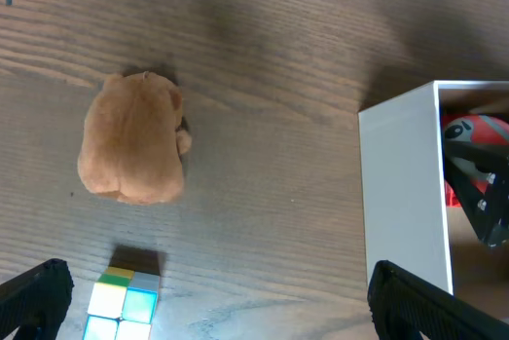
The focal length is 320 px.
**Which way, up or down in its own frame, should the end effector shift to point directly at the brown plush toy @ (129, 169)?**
Move down.

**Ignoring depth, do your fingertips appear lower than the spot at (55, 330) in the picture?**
No.

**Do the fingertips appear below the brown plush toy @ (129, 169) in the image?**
Yes.

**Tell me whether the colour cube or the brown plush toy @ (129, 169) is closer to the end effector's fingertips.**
The brown plush toy, it's closer.

